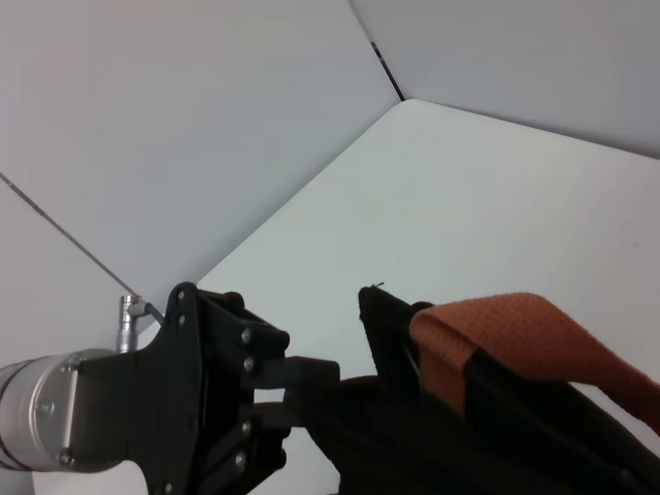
Query: For this image, determine the depth of point (157, 147). In cm, please. Reply in plain English.
Result: From the lens, point (157, 147) is about 66.7 cm away.
Query: For this image, determine the depth of point (449, 61). In cm, please. Reply in plain English.
Result: From the lens, point (449, 61) is about 64.3 cm away.
Query: For this image, determine the depth of point (92, 429). In cm, please. Reply in plain English.
Result: From the lens, point (92, 429) is about 20.8 cm away.
Query: For this image, determine the depth of point (359, 163). In cm, please. Reply in plain English.
Result: From the lens, point (359, 163) is about 71.9 cm away.
